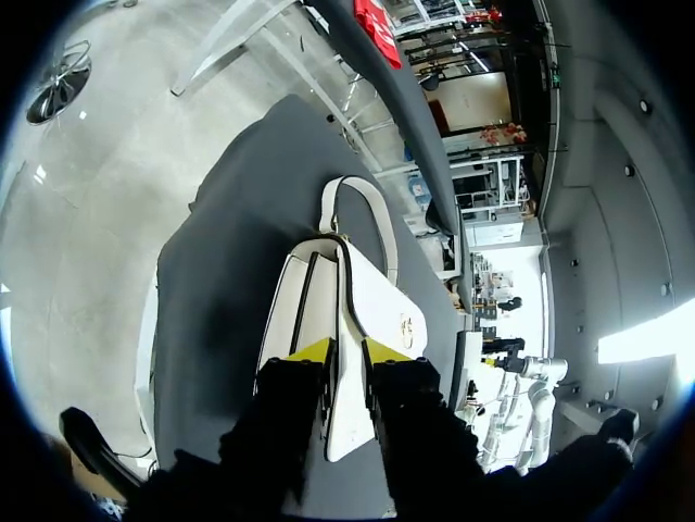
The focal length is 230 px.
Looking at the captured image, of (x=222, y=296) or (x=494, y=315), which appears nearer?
(x=222, y=296)

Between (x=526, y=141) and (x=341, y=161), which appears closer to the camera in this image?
(x=341, y=161)

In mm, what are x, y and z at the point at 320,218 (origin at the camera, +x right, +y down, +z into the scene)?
(-24, -36, 203)

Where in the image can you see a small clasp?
(408, 325)

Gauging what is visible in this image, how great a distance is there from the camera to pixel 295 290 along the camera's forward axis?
0.147m

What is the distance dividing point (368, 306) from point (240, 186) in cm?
11.2

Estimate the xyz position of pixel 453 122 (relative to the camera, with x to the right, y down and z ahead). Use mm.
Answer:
(2429, -3107, 4202)

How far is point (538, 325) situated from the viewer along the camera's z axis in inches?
150.61

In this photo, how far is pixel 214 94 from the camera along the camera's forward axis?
0.750 meters

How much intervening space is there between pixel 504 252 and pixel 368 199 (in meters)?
5.610

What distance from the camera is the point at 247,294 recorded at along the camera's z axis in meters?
0.134

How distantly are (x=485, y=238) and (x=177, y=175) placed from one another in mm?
5164

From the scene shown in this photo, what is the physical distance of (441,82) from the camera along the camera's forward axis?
351.4cm

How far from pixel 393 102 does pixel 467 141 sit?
2.773 meters

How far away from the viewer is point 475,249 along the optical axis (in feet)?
15.615

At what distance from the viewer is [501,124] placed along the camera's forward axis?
241.8 cm

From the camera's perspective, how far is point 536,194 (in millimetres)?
3696

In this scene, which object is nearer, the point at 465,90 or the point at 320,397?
the point at 320,397

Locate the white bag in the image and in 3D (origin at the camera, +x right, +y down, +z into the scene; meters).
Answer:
(369, 295), at (0.013, 0.022, 0.136)
